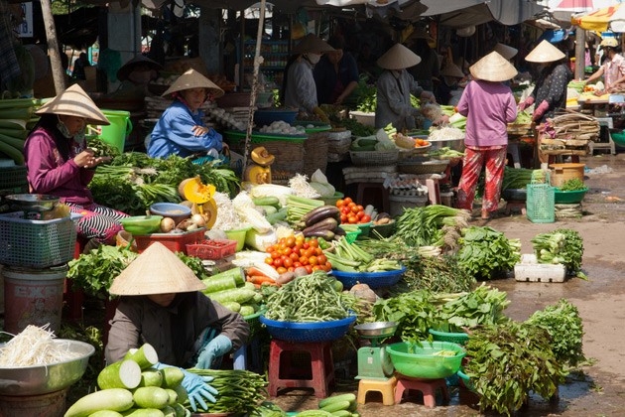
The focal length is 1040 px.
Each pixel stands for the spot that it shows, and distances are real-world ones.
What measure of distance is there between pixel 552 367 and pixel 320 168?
19.8 ft

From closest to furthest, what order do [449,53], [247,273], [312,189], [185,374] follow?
[185,374]
[247,273]
[312,189]
[449,53]

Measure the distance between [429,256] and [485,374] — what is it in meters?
3.10

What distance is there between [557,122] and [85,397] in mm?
12227

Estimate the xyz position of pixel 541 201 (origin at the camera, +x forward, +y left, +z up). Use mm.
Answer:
(13820, -3028, 99)

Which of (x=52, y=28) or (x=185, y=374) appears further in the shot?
(x=52, y=28)

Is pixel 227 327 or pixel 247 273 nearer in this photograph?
pixel 227 327

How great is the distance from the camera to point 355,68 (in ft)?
57.8

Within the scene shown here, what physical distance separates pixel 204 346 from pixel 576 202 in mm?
9557

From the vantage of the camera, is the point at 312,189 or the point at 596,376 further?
the point at 312,189

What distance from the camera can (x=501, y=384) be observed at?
6473 millimetres

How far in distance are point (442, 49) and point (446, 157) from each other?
10868mm

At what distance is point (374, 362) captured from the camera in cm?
696

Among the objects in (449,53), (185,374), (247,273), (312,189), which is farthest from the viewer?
(449,53)

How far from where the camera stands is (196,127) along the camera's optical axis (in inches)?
390

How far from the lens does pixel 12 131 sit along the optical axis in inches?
306

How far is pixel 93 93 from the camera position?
11.5 m

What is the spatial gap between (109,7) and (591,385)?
1008 cm

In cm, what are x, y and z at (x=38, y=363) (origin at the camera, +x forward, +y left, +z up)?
(500, 131, -74)

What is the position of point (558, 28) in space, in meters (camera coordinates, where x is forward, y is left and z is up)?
(32.28, -7.59, 5.57)

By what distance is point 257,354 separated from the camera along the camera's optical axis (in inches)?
292

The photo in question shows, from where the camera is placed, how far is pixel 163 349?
5.93m

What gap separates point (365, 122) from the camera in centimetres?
1619
